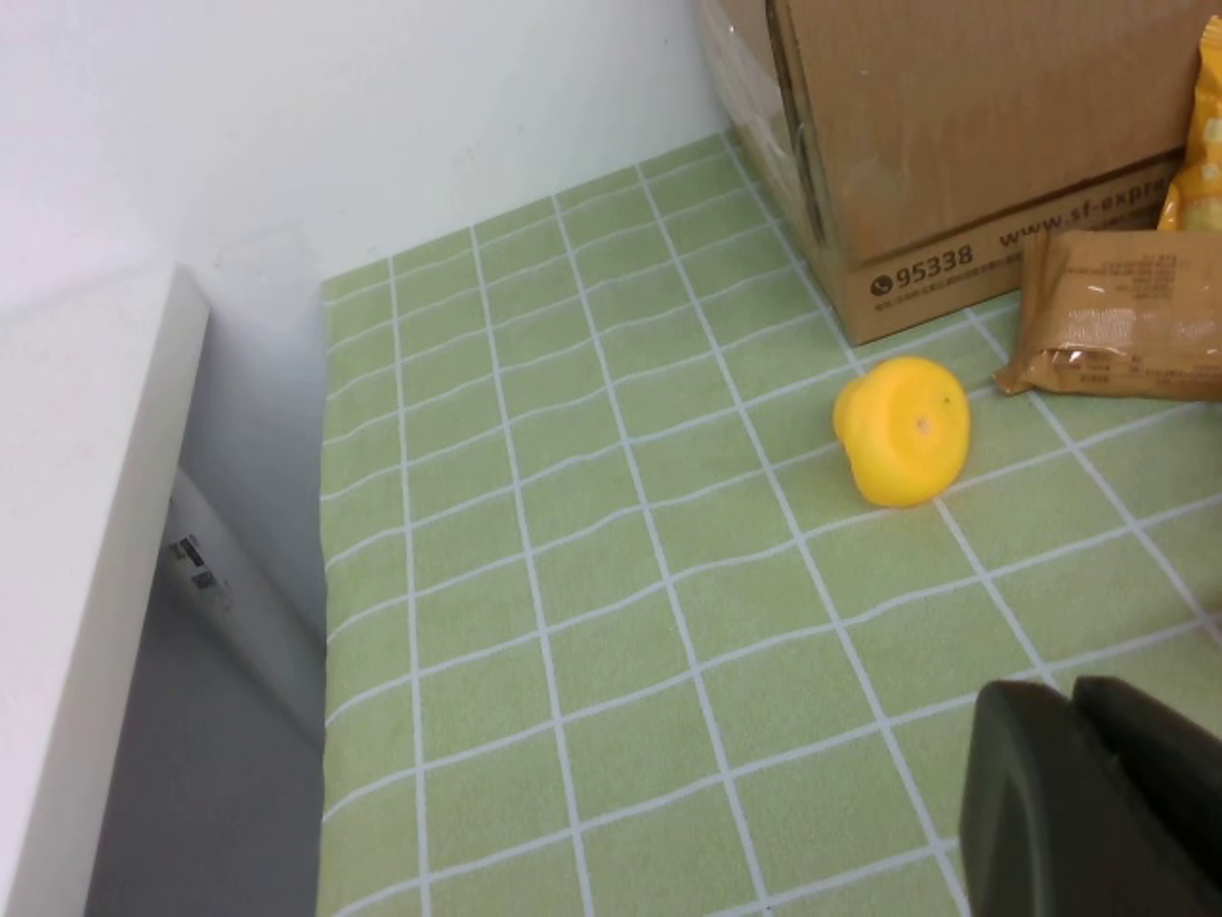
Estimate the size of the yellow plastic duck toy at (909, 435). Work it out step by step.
Real span ~ 4.7 cm
Edge pixels: (880, 364), (934, 497)
Span in pixels = sqrt((934 - 880)**2 + (497 - 364)**2) = 144 px
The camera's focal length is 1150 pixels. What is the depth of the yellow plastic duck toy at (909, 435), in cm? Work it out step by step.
Depth = focal length * real span / span in pixels = 1150 * 4.7 / 144 = 37.5 cm
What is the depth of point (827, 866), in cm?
30.4
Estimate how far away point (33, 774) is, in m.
0.36
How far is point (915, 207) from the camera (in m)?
0.40
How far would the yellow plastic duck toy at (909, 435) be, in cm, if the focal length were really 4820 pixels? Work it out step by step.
Depth = focal length * real span / span in pixels = 4820 * 4.7 / 144 = 157.3 cm
